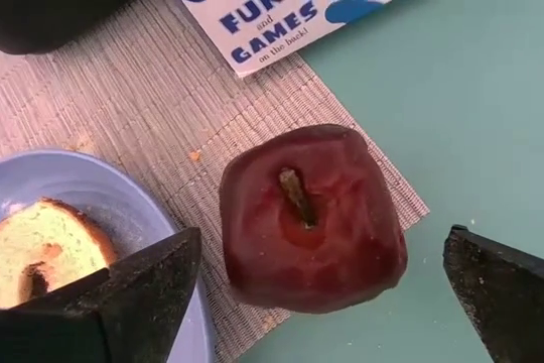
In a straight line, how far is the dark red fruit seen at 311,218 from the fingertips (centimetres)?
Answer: about 2.3 centimetres
